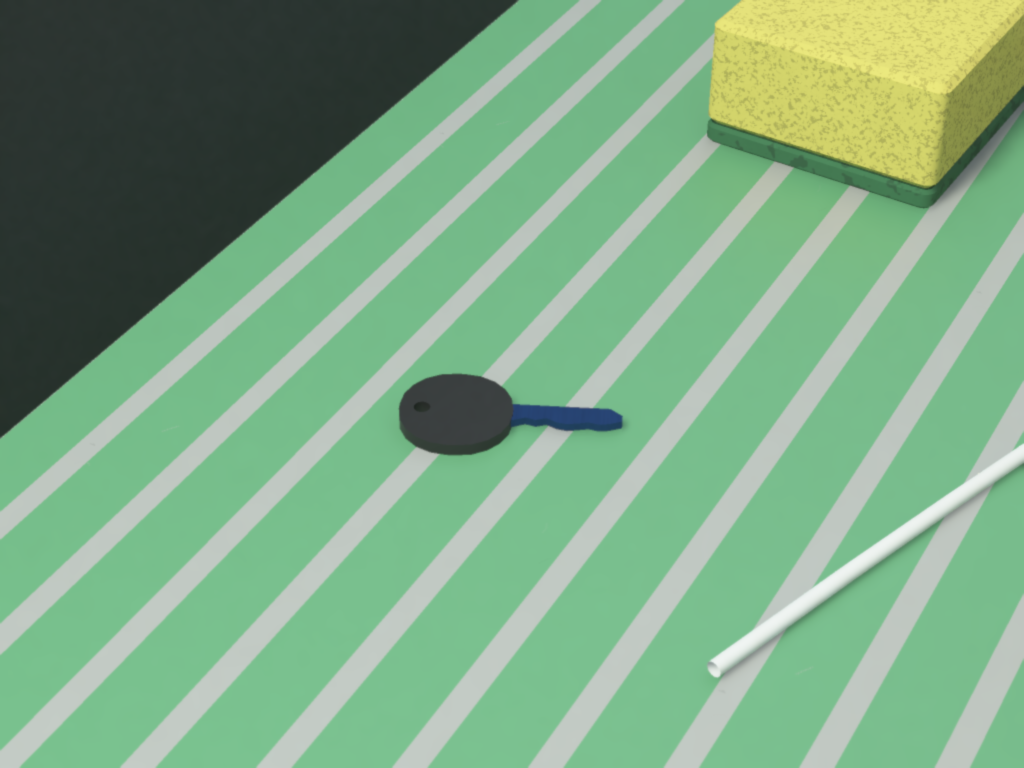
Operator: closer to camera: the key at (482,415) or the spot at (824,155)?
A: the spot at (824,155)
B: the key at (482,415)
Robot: B
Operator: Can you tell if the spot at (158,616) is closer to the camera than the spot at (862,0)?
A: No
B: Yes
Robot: B
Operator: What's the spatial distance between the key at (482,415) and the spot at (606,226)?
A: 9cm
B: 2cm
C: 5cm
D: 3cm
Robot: A
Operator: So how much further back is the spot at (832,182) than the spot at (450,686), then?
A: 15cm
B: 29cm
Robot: A
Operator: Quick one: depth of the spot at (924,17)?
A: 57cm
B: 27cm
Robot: A
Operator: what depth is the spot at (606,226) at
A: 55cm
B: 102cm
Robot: A
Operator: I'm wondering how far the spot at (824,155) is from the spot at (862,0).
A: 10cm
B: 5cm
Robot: B
